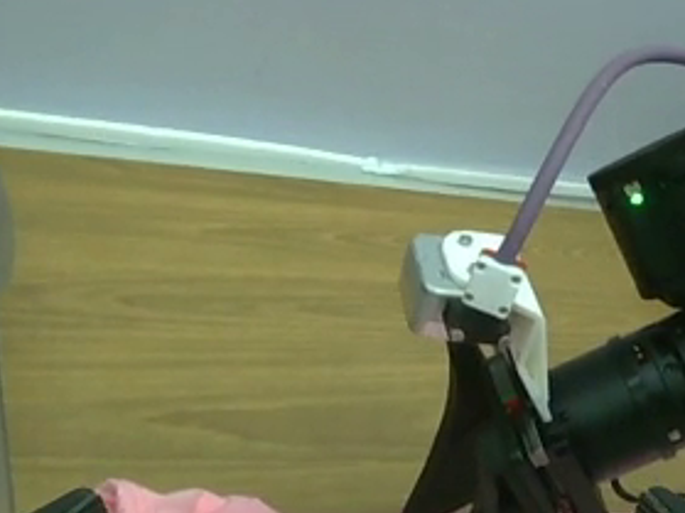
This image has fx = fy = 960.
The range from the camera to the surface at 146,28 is 27.5 in.
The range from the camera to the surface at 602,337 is 28.2 in.
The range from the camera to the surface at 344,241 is 27.9 in.
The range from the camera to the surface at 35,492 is 18.8 in.
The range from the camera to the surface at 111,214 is 25.7 in.
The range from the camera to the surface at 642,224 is 15.2 in.
